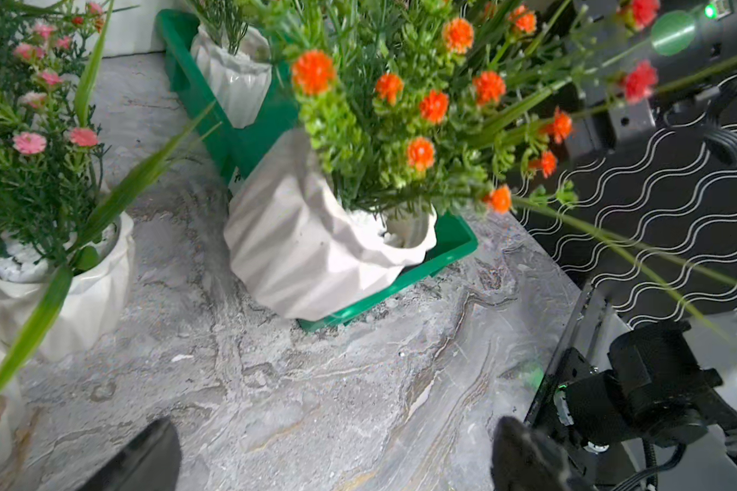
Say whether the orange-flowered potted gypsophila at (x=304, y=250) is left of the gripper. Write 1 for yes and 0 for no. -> 1
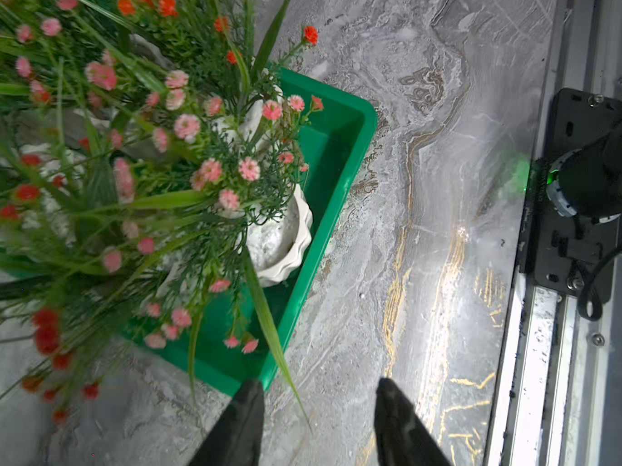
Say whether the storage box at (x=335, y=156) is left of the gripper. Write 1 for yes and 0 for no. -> 0
